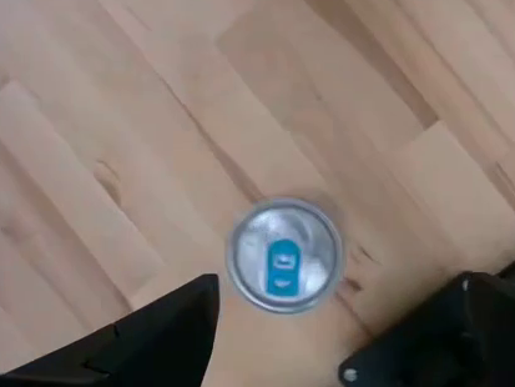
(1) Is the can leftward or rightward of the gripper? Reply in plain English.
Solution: Confirmed: left.
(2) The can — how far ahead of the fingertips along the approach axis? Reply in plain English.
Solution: The can: 63 millimetres.
